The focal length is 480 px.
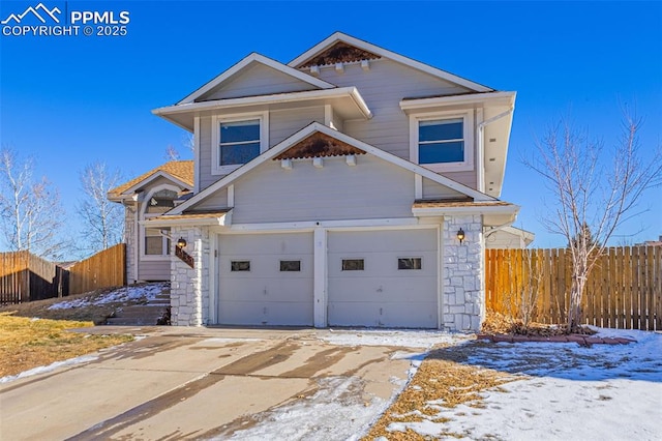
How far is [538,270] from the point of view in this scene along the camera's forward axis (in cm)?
1070

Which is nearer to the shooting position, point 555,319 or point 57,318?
point 555,319

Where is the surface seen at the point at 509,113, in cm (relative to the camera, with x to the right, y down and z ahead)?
(441, -265, 1189)

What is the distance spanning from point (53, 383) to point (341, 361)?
154 inches

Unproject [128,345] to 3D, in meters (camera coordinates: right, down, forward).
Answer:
(-3.71, 2.28, 8.82)

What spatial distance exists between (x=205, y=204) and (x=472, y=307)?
6345 millimetres

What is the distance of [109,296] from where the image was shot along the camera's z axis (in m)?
14.9

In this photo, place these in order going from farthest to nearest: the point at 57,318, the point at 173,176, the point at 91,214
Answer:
the point at 91,214
the point at 173,176
the point at 57,318

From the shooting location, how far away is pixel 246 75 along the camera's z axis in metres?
12.8

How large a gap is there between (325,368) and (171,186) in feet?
36.9

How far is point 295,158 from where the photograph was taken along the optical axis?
1062 centimetres

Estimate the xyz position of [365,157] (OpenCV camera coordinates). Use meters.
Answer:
(0.74, -1.34, 10.27)

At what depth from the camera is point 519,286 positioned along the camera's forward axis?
10.9m

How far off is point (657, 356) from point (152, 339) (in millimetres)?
8635

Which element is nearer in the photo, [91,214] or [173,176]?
[173,176]

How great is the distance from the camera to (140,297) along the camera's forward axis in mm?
14000

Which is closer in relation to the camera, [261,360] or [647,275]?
[261,360]

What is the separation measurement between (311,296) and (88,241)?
26997 mm

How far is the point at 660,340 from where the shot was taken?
27.2 ft

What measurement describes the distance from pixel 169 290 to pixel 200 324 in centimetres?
359

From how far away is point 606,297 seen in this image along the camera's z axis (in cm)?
1005

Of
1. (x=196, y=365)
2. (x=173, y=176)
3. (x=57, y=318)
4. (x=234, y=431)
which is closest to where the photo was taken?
(x=234, y=431)

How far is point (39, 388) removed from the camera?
616cm
